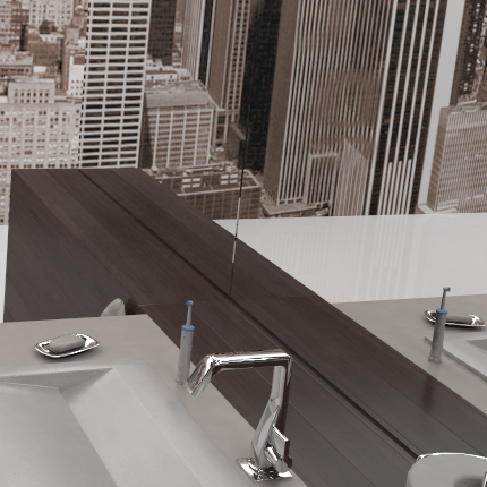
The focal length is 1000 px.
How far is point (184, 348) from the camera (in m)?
1.515
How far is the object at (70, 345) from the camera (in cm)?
161.9
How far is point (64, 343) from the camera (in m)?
1.610
